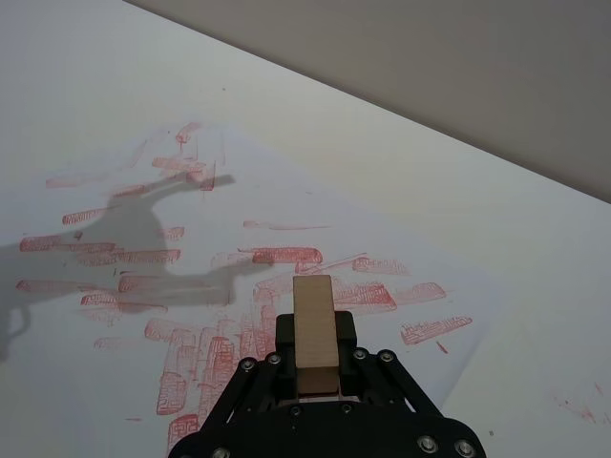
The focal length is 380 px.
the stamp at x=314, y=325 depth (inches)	6
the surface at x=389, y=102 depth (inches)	15
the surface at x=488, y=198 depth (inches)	11
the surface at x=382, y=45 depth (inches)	14
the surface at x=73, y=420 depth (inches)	6
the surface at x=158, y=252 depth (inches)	9
